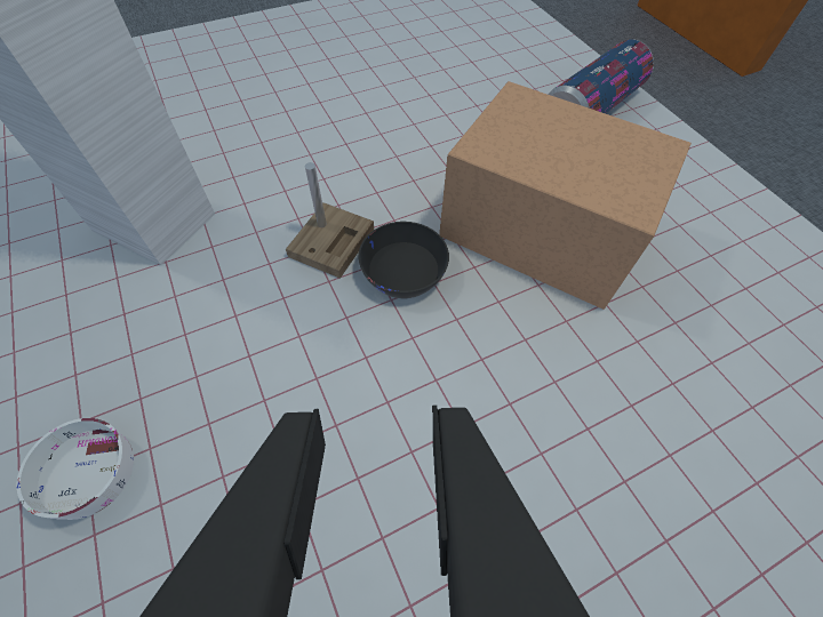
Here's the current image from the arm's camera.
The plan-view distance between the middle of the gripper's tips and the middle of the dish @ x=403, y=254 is 20.5 cm.
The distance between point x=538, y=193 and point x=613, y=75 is 24.5 cm.
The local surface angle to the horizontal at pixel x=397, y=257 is 0 deg.
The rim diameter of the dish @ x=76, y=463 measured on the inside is 5.7 cm.
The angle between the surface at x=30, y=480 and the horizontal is 85 deg.
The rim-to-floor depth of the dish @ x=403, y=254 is 1.8 cm.
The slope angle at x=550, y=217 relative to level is 90 deg.
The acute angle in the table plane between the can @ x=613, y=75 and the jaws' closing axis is 44 deg.
